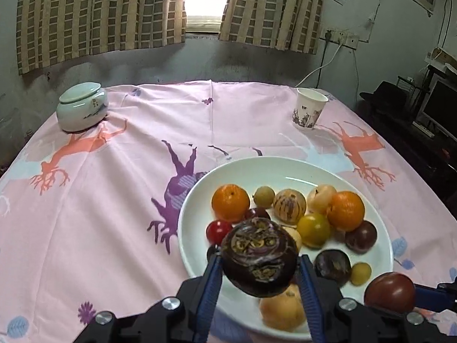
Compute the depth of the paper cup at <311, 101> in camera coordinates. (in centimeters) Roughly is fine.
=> 44 centimeters
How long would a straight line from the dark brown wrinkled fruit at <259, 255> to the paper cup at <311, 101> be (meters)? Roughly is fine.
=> 0.42 meters
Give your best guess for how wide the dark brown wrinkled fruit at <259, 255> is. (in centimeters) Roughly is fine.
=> 4 centimeters
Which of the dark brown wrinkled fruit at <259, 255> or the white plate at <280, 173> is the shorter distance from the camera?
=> the dark brown wrinkled fruit
